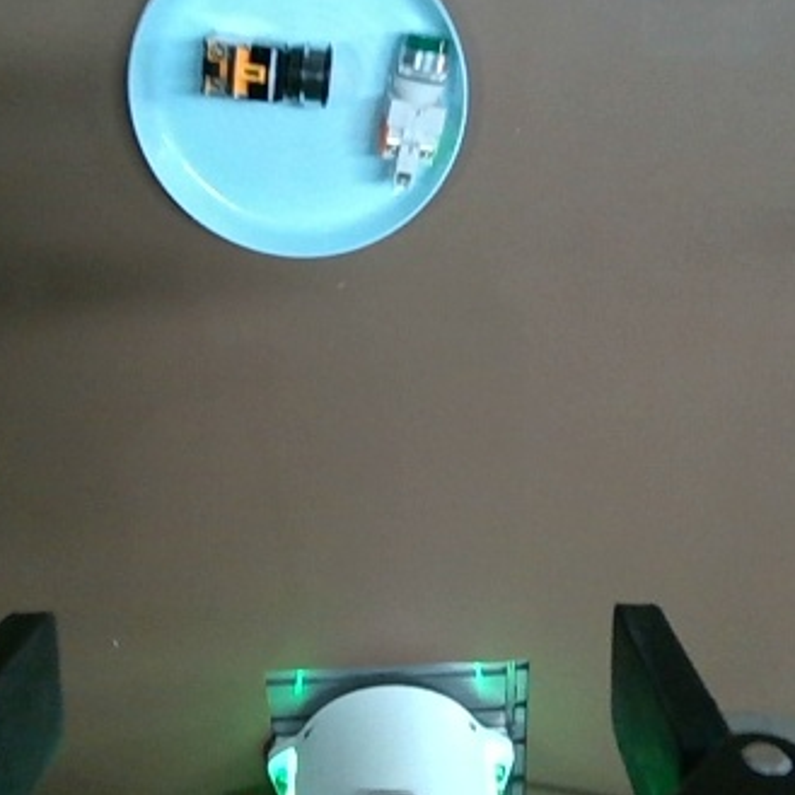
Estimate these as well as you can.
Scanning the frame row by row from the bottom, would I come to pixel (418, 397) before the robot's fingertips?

Nope

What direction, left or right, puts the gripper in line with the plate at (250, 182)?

Left

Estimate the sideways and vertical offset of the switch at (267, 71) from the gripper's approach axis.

0.061 meters left; 0.139 meters up

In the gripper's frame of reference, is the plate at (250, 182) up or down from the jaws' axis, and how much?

0.081 meters up

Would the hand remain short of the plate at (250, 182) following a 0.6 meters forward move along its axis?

Nope

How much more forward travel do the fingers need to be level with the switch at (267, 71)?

Approx. 0.339 meters

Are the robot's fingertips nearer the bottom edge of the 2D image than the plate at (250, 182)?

Yep

